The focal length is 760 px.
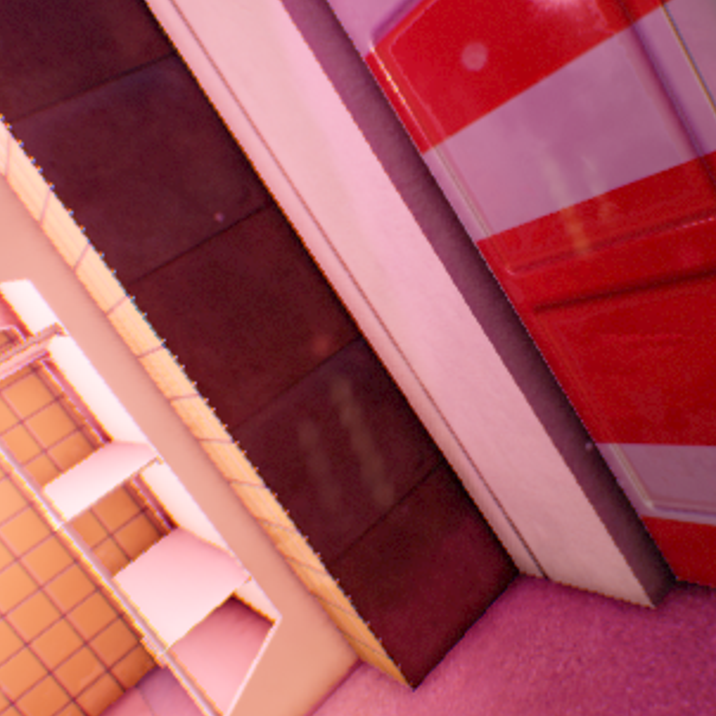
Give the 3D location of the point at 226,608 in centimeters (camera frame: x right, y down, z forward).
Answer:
(-58, 116, 381)

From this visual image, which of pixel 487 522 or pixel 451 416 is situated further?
pixel 487 522

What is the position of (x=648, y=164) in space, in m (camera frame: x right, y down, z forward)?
(0.53, -0.35, 1.29)

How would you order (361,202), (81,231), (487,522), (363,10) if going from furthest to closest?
(487,522), (81,231), (361,202), (363,10)

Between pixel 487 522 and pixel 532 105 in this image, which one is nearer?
pixel 532 105

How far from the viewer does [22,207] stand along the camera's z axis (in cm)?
251

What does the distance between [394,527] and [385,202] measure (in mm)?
1088

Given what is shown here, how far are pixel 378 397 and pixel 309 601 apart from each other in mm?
811

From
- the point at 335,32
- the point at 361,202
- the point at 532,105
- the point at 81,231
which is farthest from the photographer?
the point at 81,231

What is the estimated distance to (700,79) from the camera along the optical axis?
3.63 ft

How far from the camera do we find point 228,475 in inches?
105

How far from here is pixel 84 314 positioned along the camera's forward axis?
2554mm

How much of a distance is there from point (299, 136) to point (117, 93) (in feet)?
1.86

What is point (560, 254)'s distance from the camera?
1623 mm

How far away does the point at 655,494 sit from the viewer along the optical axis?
1883 mm

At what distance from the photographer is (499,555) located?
2614mm

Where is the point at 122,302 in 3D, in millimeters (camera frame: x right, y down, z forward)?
(-658, -170, 2327)

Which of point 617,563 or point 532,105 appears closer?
point 532,105

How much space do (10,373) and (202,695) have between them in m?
1.71

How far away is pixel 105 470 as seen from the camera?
3.04 metres

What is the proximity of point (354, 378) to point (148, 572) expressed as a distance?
164 cm

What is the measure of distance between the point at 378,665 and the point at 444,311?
1.35 m

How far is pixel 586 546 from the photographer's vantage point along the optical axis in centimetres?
216
